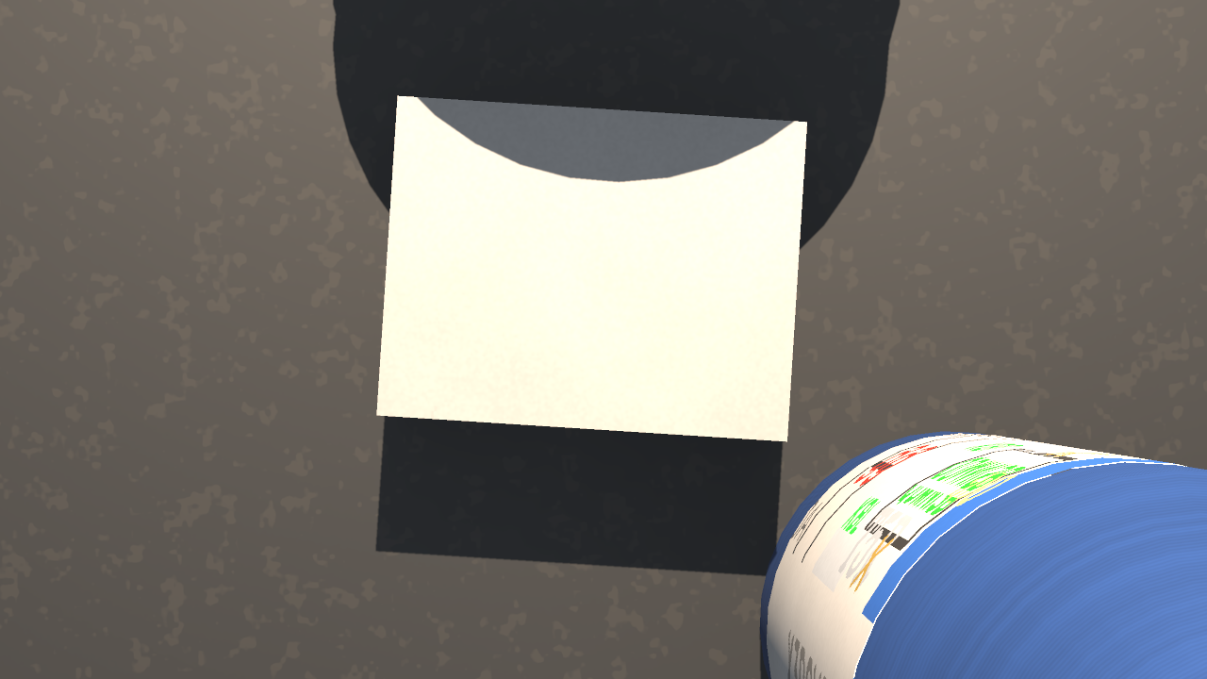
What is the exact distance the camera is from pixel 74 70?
0.330m

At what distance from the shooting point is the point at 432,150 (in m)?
0.302

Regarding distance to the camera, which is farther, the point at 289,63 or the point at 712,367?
the point at 289,63

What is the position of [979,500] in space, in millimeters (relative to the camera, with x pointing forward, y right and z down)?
(218, 40, 17)

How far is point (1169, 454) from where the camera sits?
0.329 meters

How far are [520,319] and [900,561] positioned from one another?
95 mm

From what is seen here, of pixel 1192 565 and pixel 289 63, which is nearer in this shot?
pixel 1192 565

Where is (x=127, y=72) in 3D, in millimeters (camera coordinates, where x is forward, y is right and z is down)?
(330, -76, -43)

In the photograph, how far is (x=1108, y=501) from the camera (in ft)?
0.631

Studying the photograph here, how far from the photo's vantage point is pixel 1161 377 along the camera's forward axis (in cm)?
32.9

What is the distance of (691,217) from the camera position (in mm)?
301

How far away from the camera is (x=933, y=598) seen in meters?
0.195

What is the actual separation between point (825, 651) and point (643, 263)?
0.080 meters

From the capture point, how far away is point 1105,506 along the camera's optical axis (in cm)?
19.2

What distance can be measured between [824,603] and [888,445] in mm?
73

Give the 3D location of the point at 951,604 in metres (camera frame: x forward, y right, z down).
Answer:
(0.192, 0.032, 0.025)

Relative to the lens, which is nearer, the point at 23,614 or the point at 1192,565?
the point at 1192,565

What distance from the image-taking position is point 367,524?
1.079 ft

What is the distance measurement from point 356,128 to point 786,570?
98 millimetres

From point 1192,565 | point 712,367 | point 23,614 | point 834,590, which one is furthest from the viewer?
point 23,614

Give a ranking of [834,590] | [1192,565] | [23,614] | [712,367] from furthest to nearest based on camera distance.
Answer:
[23,614] > [712,367] > [834,590] > [1192,565]

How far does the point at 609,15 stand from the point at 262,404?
8.3 cm
